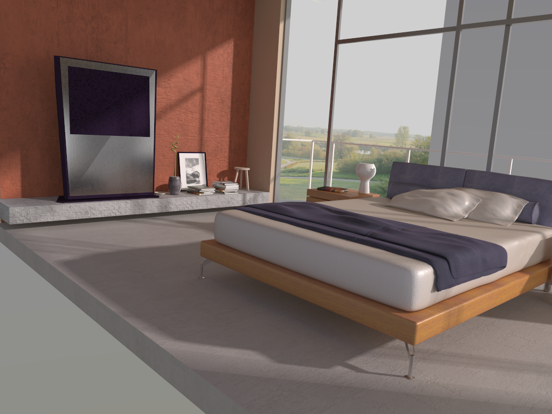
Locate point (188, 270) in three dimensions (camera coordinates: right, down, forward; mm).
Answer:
(-741, 541, 4045)

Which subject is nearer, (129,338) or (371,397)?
(371,397)

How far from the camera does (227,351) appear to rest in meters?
2.66

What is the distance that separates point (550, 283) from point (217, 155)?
15.8 feet

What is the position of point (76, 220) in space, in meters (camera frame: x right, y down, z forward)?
(-2.37, 0.16, 5.70)

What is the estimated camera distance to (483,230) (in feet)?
11.9

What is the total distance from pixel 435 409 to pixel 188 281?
84.3 inches

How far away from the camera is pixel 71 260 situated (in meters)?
4.14

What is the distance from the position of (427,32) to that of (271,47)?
246 cm

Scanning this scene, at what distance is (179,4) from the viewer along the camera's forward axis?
20.9ft

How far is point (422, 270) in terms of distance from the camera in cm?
254

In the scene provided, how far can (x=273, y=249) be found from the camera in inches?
128

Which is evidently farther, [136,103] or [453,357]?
[136,103]

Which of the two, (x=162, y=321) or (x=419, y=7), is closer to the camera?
(x=162, y=321)

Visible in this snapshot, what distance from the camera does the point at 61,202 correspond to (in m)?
5.29

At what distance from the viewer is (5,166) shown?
17.3 feet

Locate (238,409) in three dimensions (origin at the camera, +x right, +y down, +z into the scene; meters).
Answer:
(-0.17, 0.91, 2.16)

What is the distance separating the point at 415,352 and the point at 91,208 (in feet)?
13.2

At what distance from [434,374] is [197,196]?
4.40m

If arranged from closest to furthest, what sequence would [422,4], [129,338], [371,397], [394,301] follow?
[371,397] < [394,301] < [129,338] < [422,4]

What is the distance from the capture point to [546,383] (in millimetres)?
2521

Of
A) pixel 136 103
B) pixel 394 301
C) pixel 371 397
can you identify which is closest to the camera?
pixel 371 397

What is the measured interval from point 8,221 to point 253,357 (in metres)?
3.55
